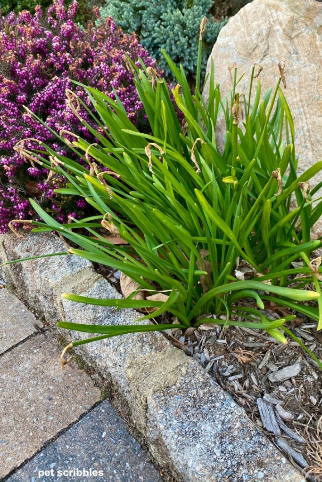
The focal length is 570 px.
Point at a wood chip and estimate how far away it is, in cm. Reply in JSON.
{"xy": [268, 417], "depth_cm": 62.4}
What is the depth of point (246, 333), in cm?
69.4
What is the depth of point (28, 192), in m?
0.90
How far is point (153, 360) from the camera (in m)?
0.65
